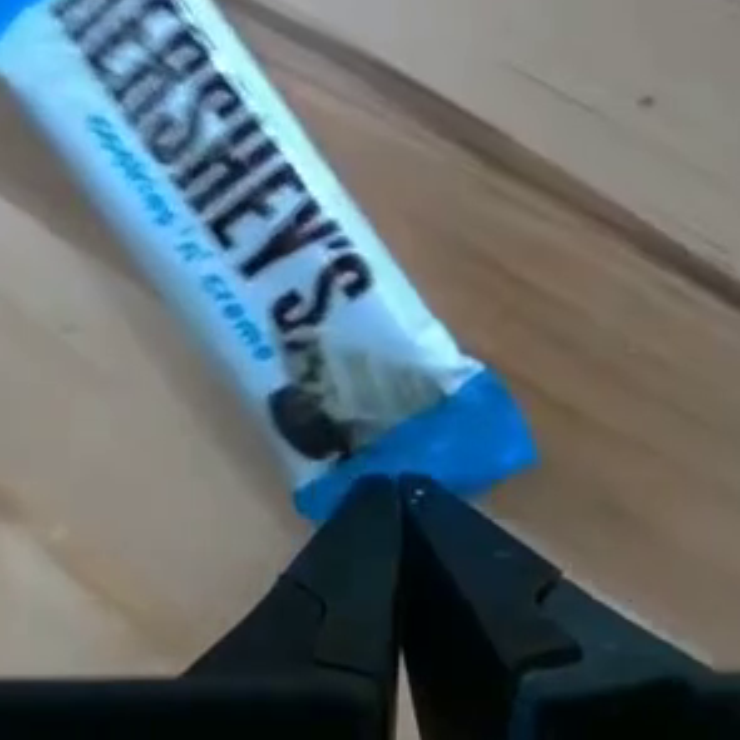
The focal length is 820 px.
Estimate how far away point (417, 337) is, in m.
0.102
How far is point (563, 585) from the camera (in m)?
0.072
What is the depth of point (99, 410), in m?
0.127
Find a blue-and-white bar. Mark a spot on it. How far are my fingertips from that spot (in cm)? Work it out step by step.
Where the fingertips would meet: pixel (406, 508), depth ~ 10.9 cm
Blue-and-white bar: pixel (237, 237), depth ~ 10.3 cm
Forward = object depth - fingertip depth = 10.3 - 10.9 = -0.6 cm
Right of the fingertips ~ -2.2 cm
Down from the fingertips ~ -3.5 cm
Total distance = sqrt(forward**2 + right**2 + down**2) = sqrt((-0.6)**2 + (-2.2)**2 + (-3.5)**2) = 4.2 cm
